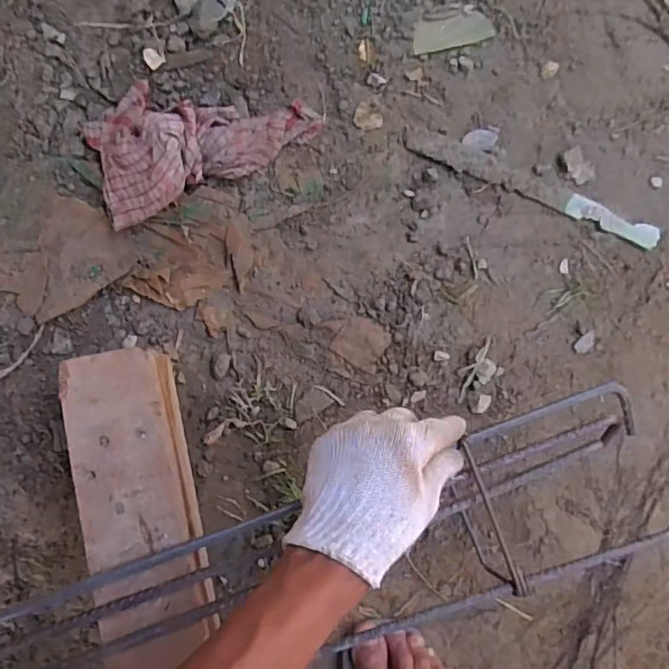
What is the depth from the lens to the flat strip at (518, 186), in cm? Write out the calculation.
Edge pixels: (405, 136), (659, 241)
Physical span parallel to the image plane ≈ 31.6 cm
Apparent span = sqrt((659 - 405)^2 + (241 - 136)^2) = 275 px
Focal length ≈ 560 px
Distance = focal length * physical span / apparent span = 560 * 31.6 / 275 = 64.3 cm
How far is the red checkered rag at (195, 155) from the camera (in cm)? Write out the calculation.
Edge pixels: (105, 208), (319, 115)
Physical span parallel to the image plane ≈ 25.1 cm
Apparent span = sqrt((319 - 105)^2 + (208 - 115)^2) = 233 px
Distance = focal length * physical span / apparent span = 560 * 25.1 / 233 = 60.3 cm
